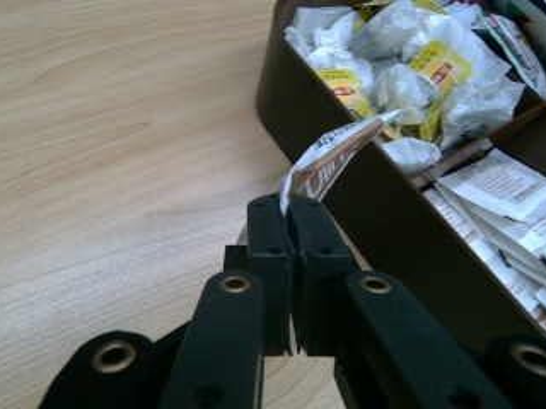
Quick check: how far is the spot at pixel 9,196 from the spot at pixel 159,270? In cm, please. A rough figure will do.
As the crow flies, the spot at pixel 9,196 to the spot at pixel 159,270 is 9 centimetres.
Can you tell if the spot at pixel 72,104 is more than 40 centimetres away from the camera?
no
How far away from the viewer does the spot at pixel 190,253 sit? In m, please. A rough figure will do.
The range from the camera to the spot at pixel 190,253 is 0.19 metres.
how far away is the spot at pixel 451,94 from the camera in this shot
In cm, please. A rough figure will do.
The z-distance from the camera to the spot at pixel 451,94 is 21 centimetres.
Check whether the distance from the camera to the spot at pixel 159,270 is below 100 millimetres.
no
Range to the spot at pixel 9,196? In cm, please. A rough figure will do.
Seen from the camera, the spot at pixel 9,196 lies at a depth of 18 centimetres.
